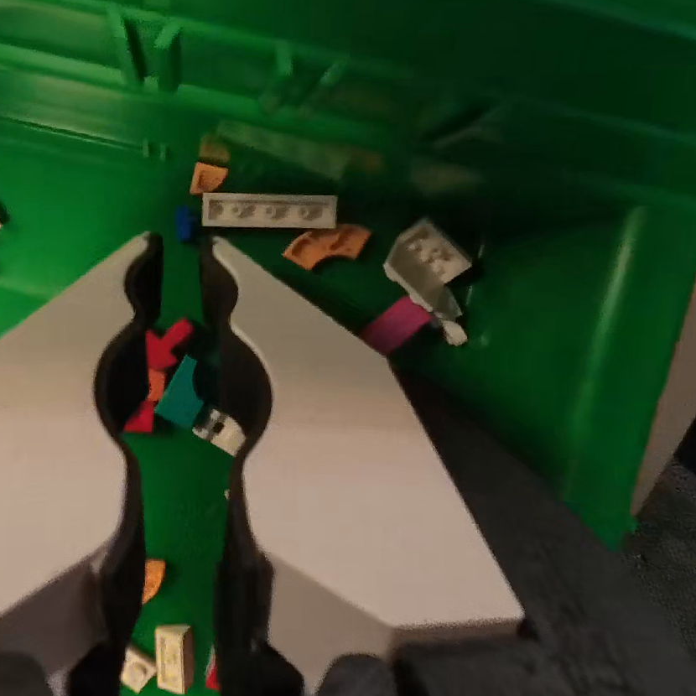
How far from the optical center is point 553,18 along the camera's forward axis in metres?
0.075

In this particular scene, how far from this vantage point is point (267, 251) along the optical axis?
0.545 feet

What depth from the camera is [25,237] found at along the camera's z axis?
0.150 m

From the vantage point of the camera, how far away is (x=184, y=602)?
0.174 metres

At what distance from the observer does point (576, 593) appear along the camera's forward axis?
0.249 ft

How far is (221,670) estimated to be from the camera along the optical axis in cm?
17.7

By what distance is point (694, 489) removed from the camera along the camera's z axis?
3.350 feet

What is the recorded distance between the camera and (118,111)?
0.126m
